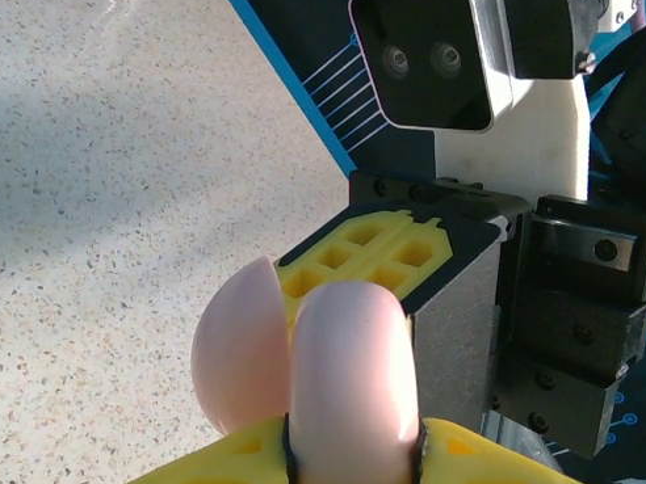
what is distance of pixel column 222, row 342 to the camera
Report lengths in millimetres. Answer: Roughly 101 mm.
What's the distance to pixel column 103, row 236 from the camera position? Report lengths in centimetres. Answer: Roughly 33.1 cm.
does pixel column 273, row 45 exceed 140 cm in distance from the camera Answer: Nope.
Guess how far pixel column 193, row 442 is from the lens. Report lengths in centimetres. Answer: Roughly 30.4 cm.
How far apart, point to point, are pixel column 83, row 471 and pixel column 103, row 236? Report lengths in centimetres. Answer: Roughly 14.3 cm.
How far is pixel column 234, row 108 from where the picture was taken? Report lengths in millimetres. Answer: Roughly 531 mm.
